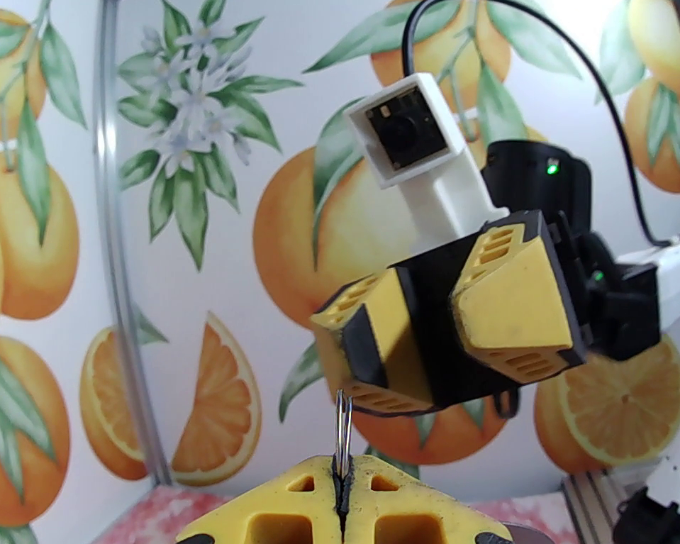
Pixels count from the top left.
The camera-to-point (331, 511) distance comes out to 7.1 cm.
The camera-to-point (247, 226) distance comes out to 72.7 cm.
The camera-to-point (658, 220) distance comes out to 59.4 cm.
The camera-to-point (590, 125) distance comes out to 60.1 cm.
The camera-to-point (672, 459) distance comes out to 34.9 cm.
